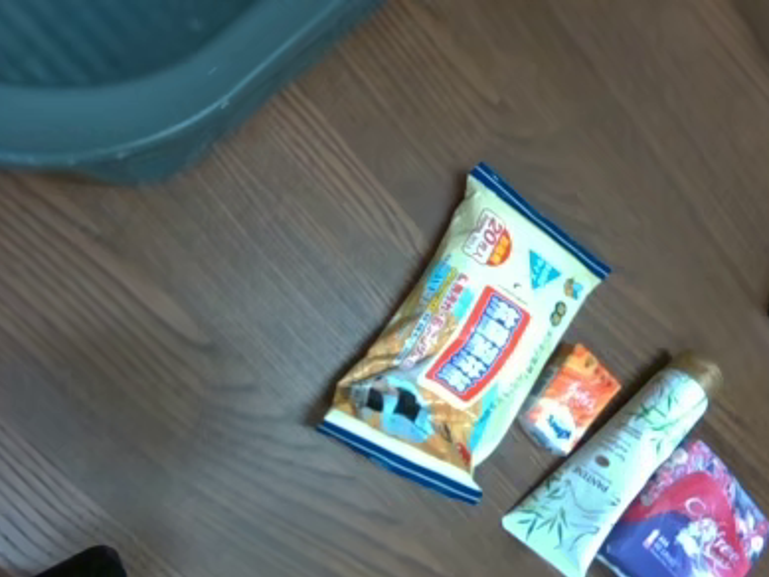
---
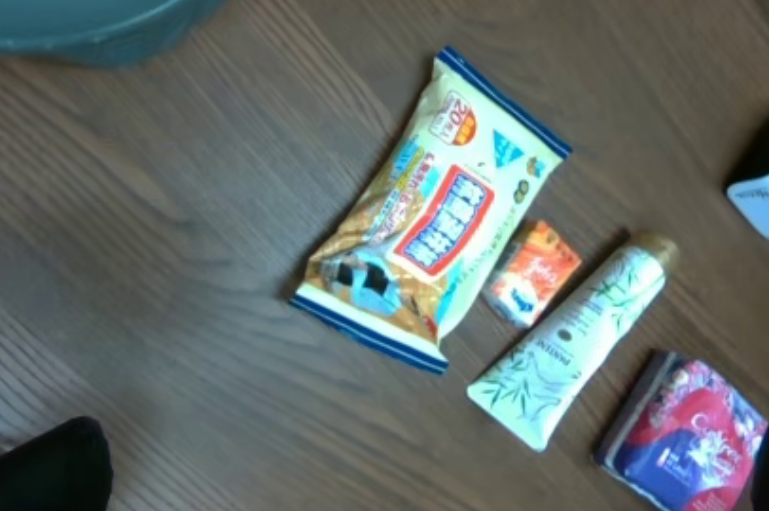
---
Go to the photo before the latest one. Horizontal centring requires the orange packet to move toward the left.
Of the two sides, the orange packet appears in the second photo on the right.
